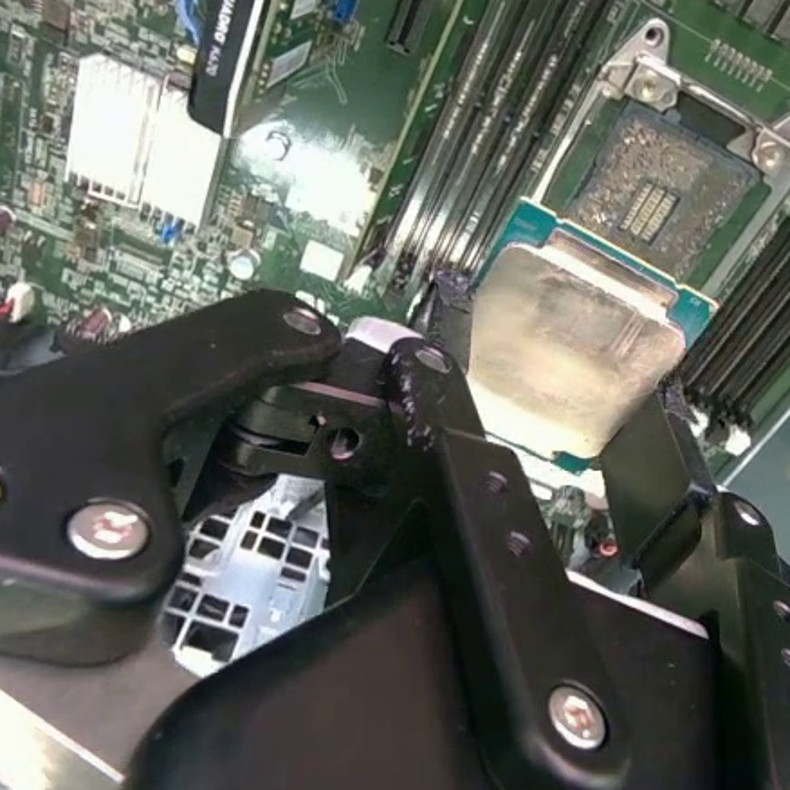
How much distance separates the camera from the heatsink near (136,150)?
~9.0 inches
need width of the heatsink near (136,150)
~1.8 inches
